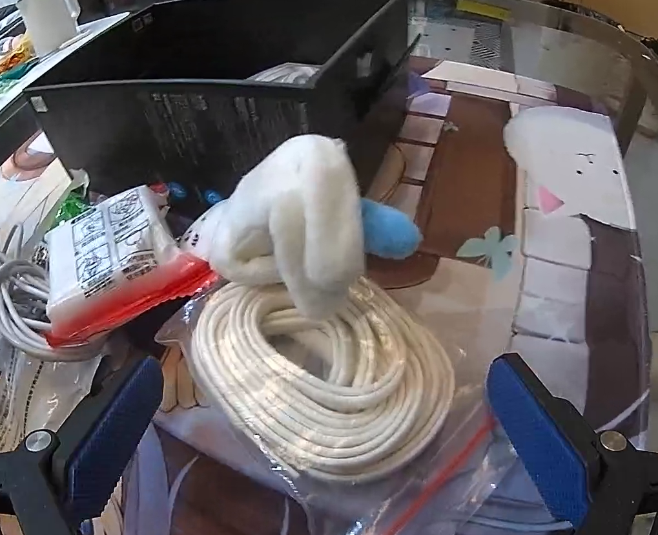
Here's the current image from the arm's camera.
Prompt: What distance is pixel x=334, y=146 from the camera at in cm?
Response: 9.6cm

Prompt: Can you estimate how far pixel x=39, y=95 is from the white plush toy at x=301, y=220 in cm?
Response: 16.8cm

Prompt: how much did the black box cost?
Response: Can't tell from the photo.

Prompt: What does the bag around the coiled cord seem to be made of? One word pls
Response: Plastic

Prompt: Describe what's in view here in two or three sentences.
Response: A gripper with blue pads reaches over a cluttered table with a cartoon-printed cover. Between its jaws are a coil of off-white cord in a clear zip bag and a soft white item with a blue end. A red and white packet sits to the left, with an open black box behind.

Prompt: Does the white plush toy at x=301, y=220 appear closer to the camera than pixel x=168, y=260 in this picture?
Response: Yes

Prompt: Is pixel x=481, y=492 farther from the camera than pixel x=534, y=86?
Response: No

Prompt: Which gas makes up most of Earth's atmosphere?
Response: Nitrogen

